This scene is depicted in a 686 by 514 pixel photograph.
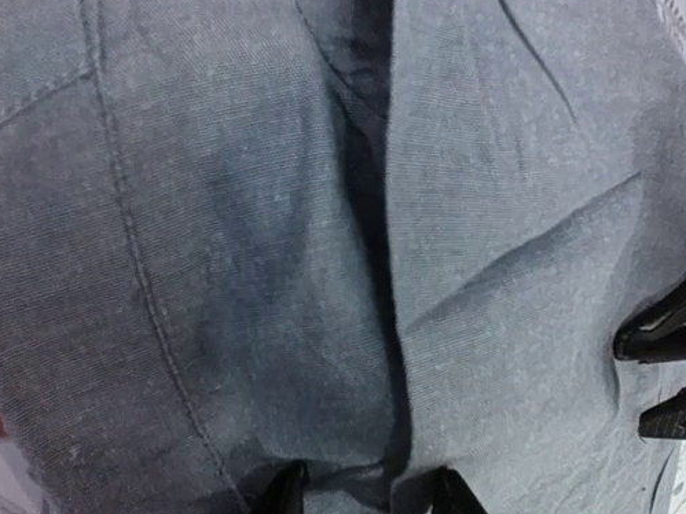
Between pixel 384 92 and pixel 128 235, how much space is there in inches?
2.37

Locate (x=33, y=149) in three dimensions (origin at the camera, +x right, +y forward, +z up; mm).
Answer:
(-54, 68, 18)

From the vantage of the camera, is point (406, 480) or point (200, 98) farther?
point (406, 480)

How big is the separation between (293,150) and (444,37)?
4.9 cm

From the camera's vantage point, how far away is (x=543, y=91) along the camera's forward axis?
0.405 ft

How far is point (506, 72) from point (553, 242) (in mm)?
51

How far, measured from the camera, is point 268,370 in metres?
0.090

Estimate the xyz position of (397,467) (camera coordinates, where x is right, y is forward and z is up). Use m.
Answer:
(0.012, 0.102, -0.049)

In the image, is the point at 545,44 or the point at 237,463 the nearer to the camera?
the point at 237,463

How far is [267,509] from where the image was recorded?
2.99 inches

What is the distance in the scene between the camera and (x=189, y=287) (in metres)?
0.083

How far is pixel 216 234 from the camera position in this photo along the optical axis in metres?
0.084

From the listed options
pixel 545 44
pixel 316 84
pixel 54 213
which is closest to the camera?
pixel 54 213

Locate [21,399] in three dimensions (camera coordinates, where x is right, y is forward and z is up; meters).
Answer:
(-0.059, 0.069, -0.026)

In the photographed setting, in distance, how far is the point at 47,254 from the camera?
70 mm

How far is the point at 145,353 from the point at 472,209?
0.261 ft

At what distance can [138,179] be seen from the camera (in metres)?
0.077

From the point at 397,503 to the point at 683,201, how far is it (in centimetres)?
19.3

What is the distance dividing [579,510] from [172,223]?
182 millimetres

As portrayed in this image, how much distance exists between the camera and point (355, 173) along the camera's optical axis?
0.310 ft

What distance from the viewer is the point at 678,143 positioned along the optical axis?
18.0cm

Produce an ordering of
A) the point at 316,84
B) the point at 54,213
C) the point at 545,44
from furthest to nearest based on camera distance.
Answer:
the point at 545,44
the point at 316,84
the point at 54,213
